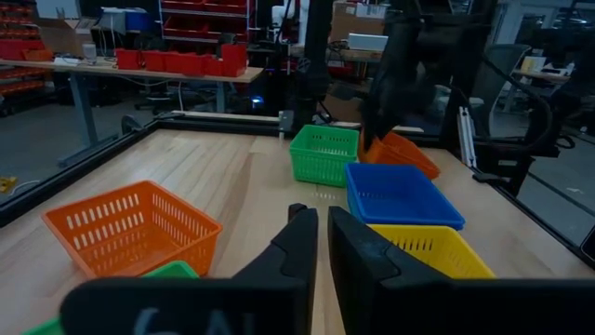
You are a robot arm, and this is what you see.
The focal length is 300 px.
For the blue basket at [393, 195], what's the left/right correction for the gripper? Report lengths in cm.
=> right 13.9 centimetres
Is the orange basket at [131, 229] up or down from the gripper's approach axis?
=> down
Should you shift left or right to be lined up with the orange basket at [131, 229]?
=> left
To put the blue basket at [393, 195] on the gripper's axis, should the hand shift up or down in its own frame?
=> down
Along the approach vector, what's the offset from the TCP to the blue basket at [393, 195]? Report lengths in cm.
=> 34.3 centimetres
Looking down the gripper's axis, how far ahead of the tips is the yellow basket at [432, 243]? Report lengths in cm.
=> 17.6 centimetres
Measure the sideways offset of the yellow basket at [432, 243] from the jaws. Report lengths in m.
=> right 0.130 metres
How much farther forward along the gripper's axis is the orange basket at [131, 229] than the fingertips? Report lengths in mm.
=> 225 millimetres
